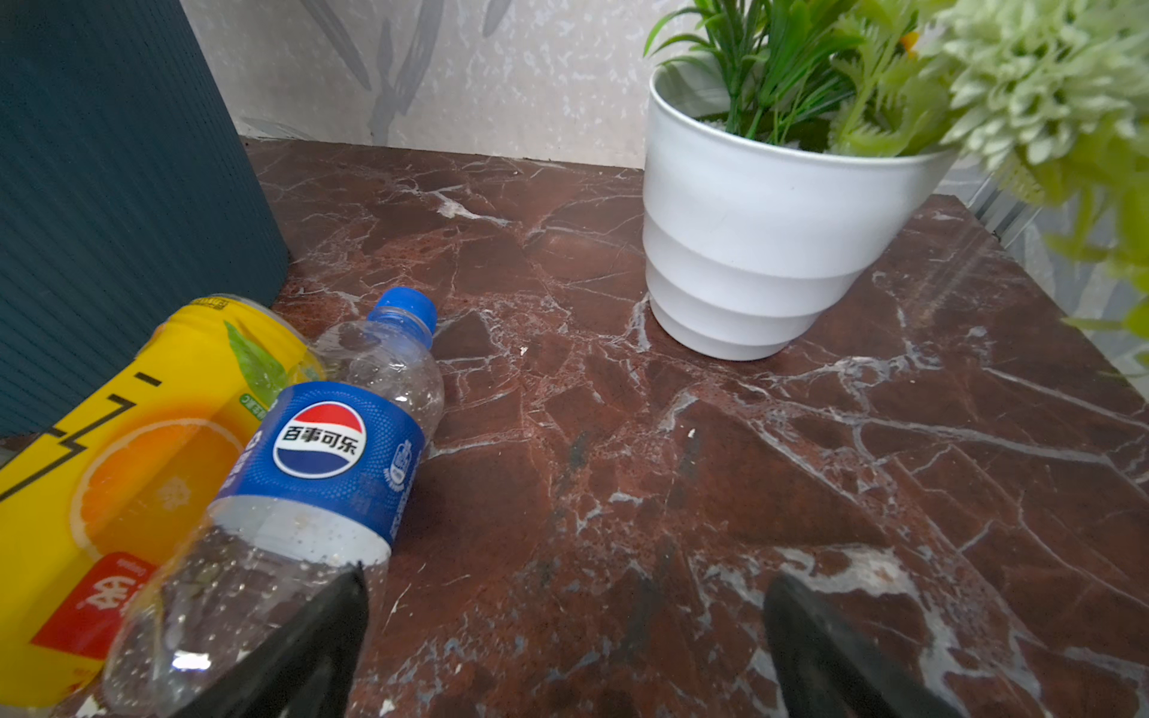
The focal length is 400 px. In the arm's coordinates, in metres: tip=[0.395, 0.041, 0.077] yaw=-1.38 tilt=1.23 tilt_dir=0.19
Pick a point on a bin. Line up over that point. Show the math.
Bin: at (112, 186)
Going straight down, the gripper lands at: (555, 656)
Offset right in the picture ≈ -0.183 m
Offset up in the picture ≈ 0.137 m
Picture right, in the arm's axes = (cos(yaw), sin(yaw)) = (cos(-1.38), sin(-1.38)) = (0.190, -0.982)
Picture up, in the arm's axes = (-sin(yaw), cos(yaw)) = (0.982, 0.190)
Move = offset right × picture right + offset up × picture up = -0.183 × (0.190, -0.982) + 0.137 × (0.982, 0.190) = (0.100, 0.206) m
Goal = tip + move = (0.395, 0.041) + (0.100, 0.206) = (0.495, 0.247) m
Distance to move = √(0.100² + 0.206²) = 0.229 m
Already lined up (within 0.02 m)? 0.229 ≥ 0.02, so no
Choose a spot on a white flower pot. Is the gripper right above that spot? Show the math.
White flower pot: at (759, 248)
Going straight down, the gripper lands at: (555, 656)
Offset right in the picture ≈ 0.082 m
Offset up in the picture ≈ 0.115 m
Picture right, in the arm's axes = (cos(yaw), sin(yaw)) = (cos(-1.38), sin(-1.38)) = (0.190, -0.982)
Picture up, in the arm's axes = (-sin(yaw), cos(yaw)) = (0.982, 0.190)
Move = offset right × picture right + offset up × picture up = 0.082 × (0.190, -0.982) + 0.115 × (0.982, 0.190) = (0.129, -0.059) m
Goal = tip + move = (0.395, 0.041) + (0.129, -0.059) = (0.524, -0.018) m
Distance to move = √(0.129² + (-0.059)²) = 0.142 m
Lined up (within 0.02 m)? 0.142 ≥ 0.02, so no
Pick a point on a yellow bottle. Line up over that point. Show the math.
Yellow bottle: at (124, 447)
Going straight down, the gripper lands at: (555, 656)
Offset right in the picture ≈ -0.145 m
Offset up in the picture ≈ 0.046 m
Picture right, in the arm's axes = (cos(yaw), sin(yaw)) = (cos(-1.38), sin(-1.38)) = (0.190, -0.982)
Picture up, in the arm's axes = (-sin(yaw), cos(yaw)) = (0.982, 0.190)
Move = offset right × picture right + offset up × picture up = -0.145 × (0.190, -0.982) + 0.046 × (0.982, 0.190) = (0.018, 0.151) m
Goal = tip + move = (0.395, 0.041) + (0.018, 0.151) = (0.413, 0.192) m
Distance to move = √(0.018² + 0.151²) = 0.152 m
Already lined up (within 0.02 m)? 0.152 ≥ 0.02, so no
